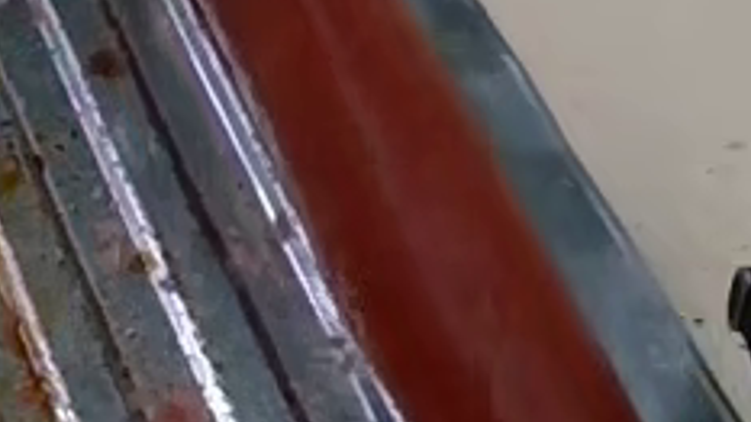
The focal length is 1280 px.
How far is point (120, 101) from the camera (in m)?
0.122
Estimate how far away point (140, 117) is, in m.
0.121
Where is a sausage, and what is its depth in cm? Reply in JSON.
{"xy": [417, 265], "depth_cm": 10.8}
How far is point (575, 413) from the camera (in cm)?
10.2
